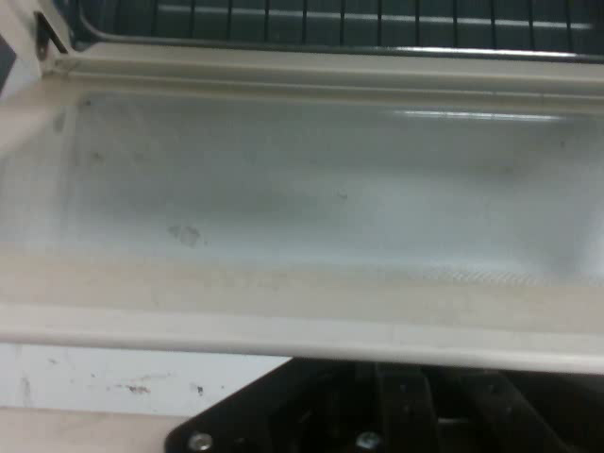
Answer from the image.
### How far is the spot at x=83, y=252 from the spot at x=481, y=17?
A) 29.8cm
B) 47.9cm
A

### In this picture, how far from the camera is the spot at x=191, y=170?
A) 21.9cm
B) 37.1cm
B

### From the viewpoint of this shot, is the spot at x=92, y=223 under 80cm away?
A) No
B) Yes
B

